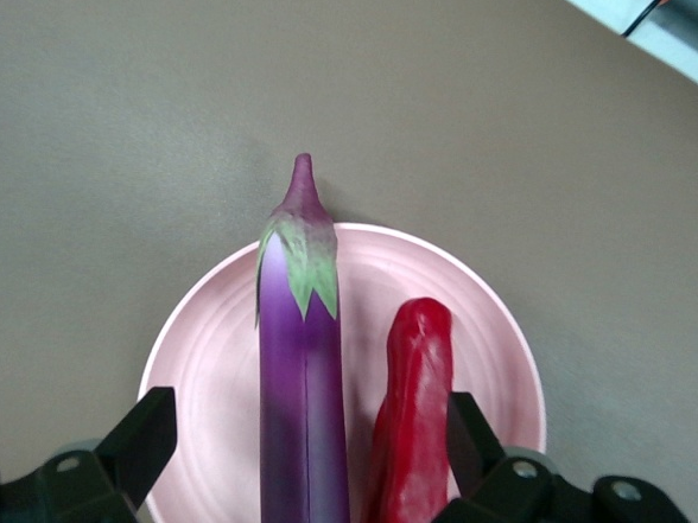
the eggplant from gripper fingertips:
2 cm
